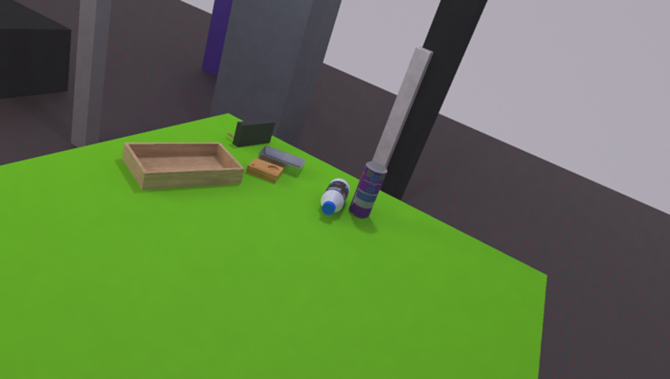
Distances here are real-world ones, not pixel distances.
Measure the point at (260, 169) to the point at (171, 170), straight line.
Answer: 21 cm
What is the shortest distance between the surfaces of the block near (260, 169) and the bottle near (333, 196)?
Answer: 12 cm
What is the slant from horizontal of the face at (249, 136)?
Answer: 90°
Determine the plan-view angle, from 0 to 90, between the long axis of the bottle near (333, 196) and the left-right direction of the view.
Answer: 77°
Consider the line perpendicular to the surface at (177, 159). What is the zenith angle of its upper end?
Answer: 2°
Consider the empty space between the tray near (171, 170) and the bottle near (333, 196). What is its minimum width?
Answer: 19 cm
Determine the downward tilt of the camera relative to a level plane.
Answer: 26°
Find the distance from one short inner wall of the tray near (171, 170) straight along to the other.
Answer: 21 cm
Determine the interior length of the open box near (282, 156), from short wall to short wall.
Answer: 11 cm
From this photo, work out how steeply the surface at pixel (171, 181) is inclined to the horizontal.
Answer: 90°
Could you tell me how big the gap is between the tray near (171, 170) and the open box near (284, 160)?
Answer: 10 cm
